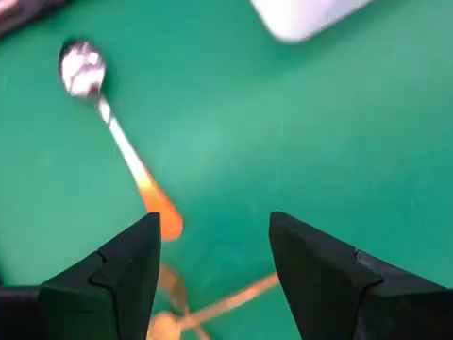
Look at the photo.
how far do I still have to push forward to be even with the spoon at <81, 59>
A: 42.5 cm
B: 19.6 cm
B
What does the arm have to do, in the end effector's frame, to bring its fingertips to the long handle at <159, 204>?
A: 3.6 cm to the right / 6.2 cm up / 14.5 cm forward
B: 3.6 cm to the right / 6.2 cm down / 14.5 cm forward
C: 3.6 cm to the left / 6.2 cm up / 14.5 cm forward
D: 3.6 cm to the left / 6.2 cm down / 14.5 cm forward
D
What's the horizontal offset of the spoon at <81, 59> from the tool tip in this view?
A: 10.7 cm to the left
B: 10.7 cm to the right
A
